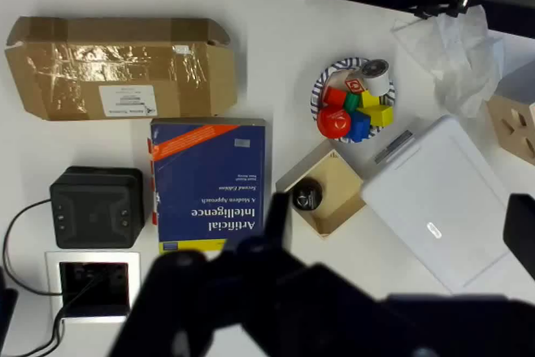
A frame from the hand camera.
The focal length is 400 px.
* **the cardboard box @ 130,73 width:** 15.4cm
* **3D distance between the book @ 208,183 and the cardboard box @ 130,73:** 21.4cm
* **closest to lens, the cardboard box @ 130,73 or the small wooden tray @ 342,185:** the cardboard box
